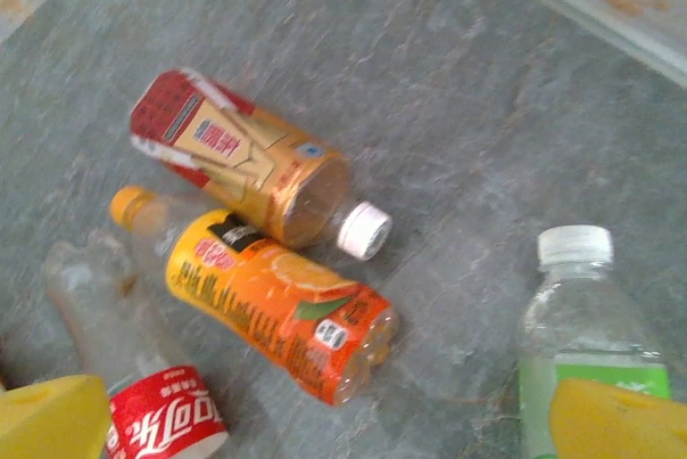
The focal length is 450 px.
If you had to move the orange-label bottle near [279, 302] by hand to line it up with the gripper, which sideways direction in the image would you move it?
right

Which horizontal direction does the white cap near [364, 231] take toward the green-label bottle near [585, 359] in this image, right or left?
right

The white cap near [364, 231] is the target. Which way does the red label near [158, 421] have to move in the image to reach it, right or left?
right

